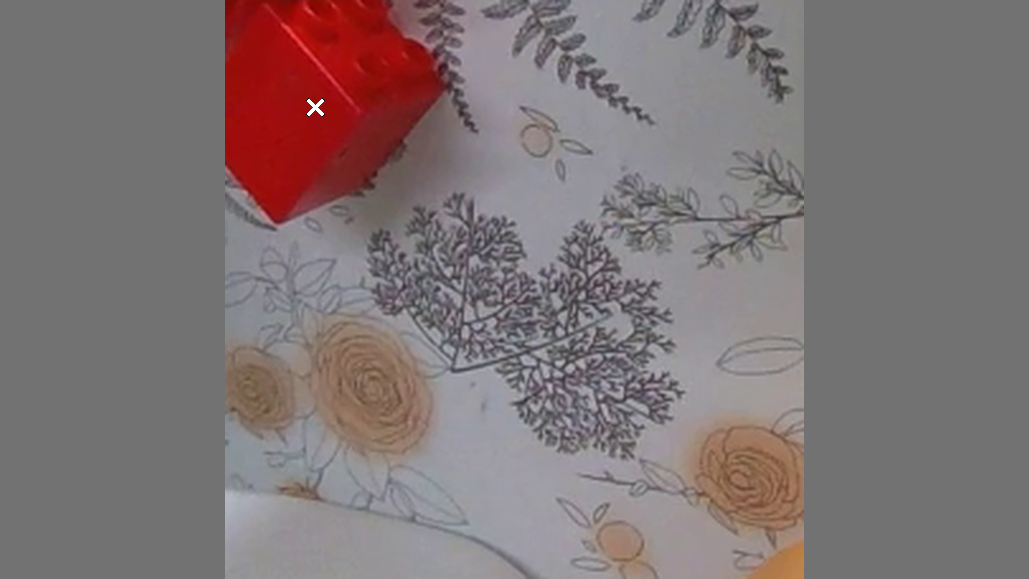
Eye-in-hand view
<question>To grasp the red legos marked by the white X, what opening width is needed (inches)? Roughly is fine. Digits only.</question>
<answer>2</answer>
